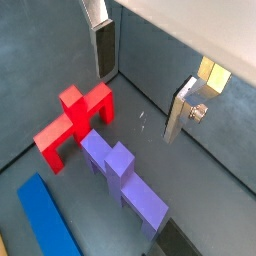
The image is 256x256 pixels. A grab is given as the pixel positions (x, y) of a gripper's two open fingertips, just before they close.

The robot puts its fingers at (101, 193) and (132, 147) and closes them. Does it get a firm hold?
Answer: Yes

